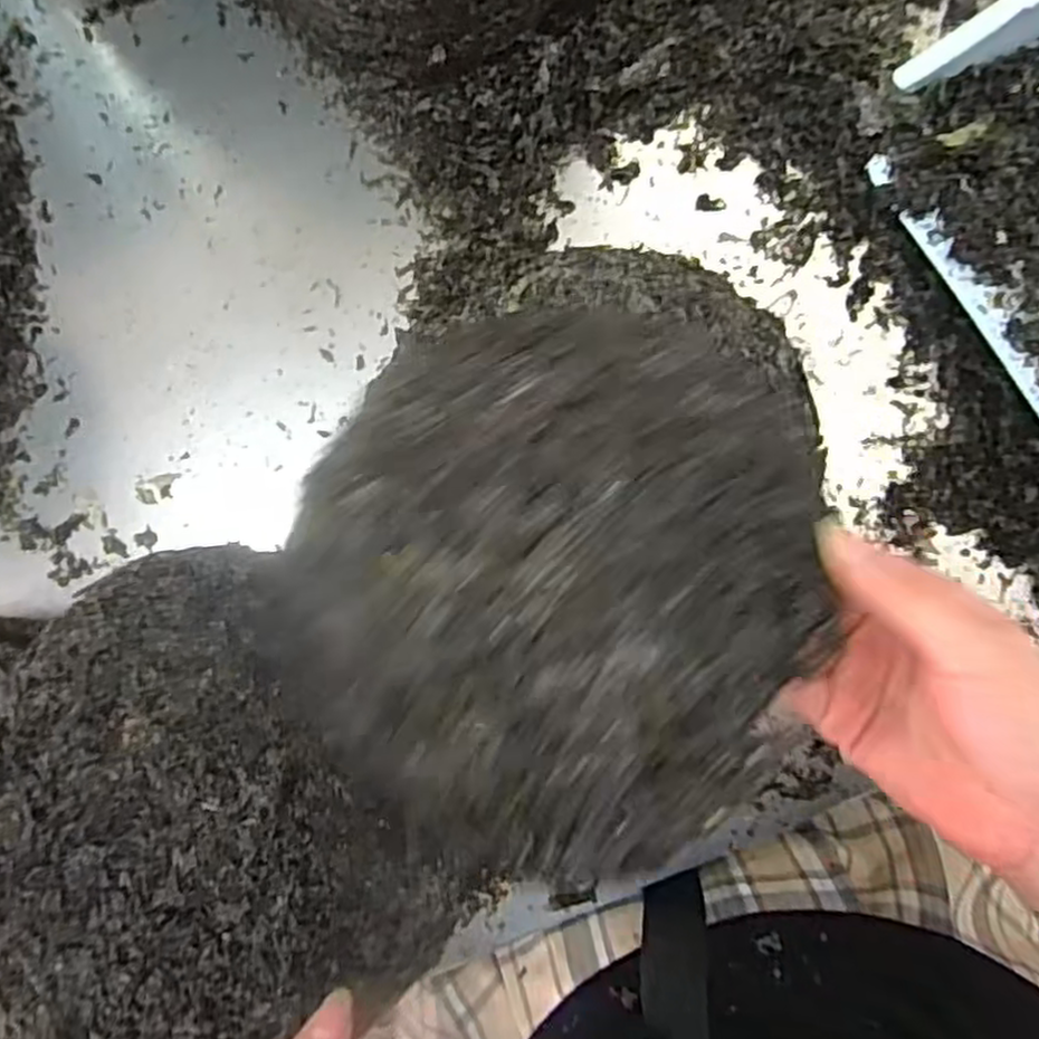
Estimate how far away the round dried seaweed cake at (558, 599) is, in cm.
28.8
